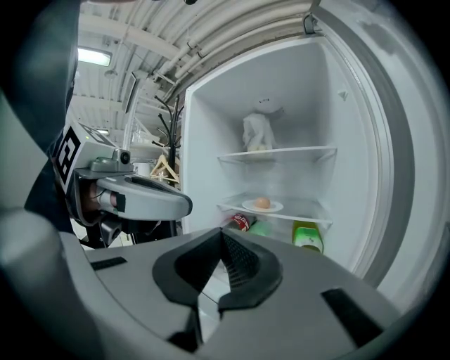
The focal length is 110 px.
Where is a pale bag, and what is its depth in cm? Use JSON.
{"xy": [258, 132], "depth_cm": 42.6}
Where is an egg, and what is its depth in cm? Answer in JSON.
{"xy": [263, 203], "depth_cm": 36.4}
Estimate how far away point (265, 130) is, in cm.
41.3
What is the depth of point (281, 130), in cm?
52.7
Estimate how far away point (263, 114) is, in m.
0.41
